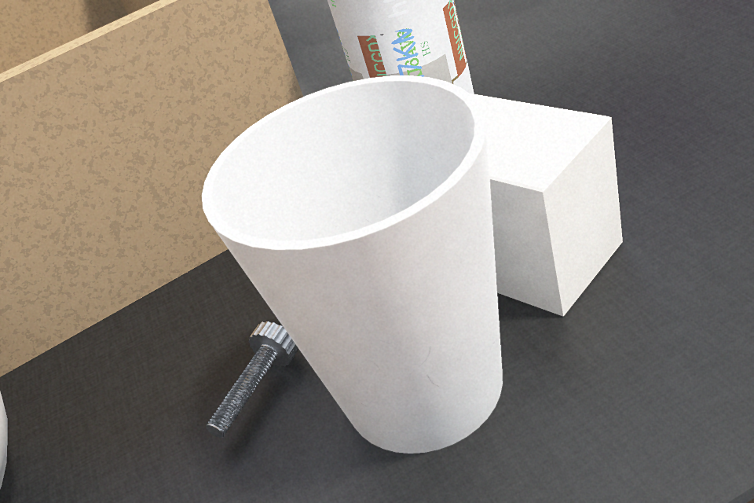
1. Need depth of point (400, 51) from the camera. (in mm)
326 mm
2. Estimate the camera's range to the cup seen at (387, 280). (in mm)
202 mm
3. what is distance between the bolt seen at (267, 354) and the cup seen at (387, 280)
(in mm)
117 mm
4. Quick one: depth of the bolt seen at (267, 354)? (in mm)
305 mm
5. Quick check: how far is point (159, 7) from point (337, 322)? (in mm)
180 mm
6. Of point (114, 93) and point (274, 482), which sits deeper in the scene?
point (114, 93)
7. Need depth of point (398, 95) from the camera. (in mm)
250 mm
